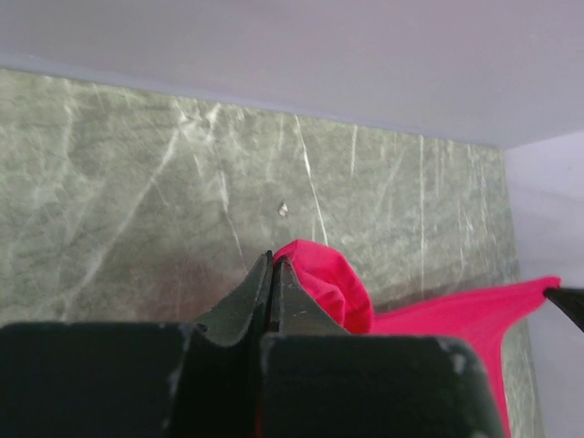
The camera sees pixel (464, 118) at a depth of 45.7 cm.
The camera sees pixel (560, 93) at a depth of 41.6 cm.
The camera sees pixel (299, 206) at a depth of 33.5 cm.
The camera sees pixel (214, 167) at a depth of 28.1 cm.
